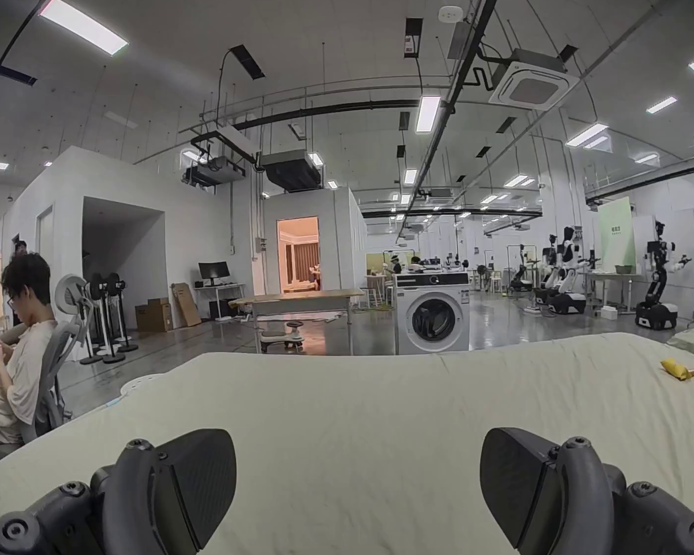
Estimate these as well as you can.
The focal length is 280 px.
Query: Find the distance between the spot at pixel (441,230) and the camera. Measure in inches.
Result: Approximately 328.3 in.
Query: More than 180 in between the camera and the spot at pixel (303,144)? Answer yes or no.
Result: Yes.
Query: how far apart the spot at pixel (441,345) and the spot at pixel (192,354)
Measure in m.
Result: About 2.898 m.
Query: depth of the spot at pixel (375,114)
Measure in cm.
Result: Maybe 707.8 cm.
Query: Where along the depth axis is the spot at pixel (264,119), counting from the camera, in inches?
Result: About 172.9 in from the camera.
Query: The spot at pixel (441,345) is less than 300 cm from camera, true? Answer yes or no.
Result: Yes.
